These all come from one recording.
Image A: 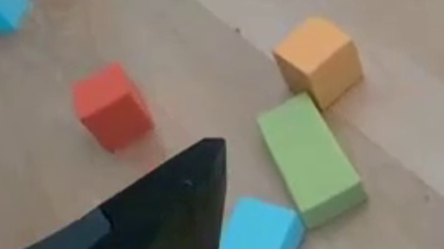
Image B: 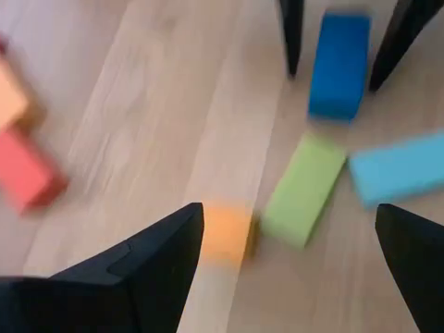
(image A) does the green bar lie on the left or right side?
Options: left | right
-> right
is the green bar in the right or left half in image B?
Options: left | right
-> right
